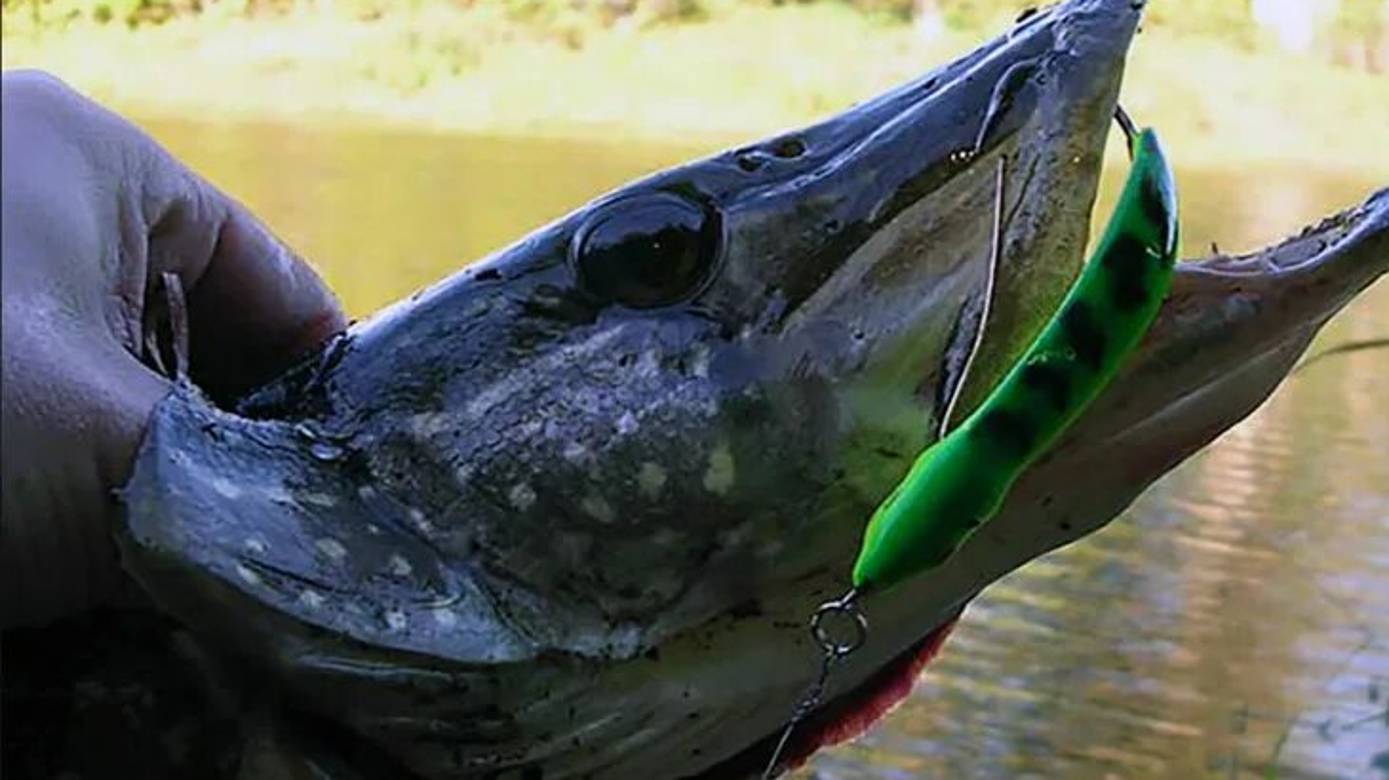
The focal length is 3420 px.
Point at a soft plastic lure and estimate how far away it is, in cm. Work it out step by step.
Pixel: (1034, 385)
Opposite edges: (874, 590), (1174, 195)
Size in pixels = √((1174 − 874)² + (590 − 195)²) = 496 px
Real size ≈ 7.8 cm
Distance from the camera = focal length × real size ÷ size in pixels = 3420 × 7.8 ÷ 496 = 53.8 cm
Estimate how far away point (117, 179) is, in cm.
60.5
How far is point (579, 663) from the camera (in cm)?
59.5
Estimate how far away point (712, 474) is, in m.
0.60
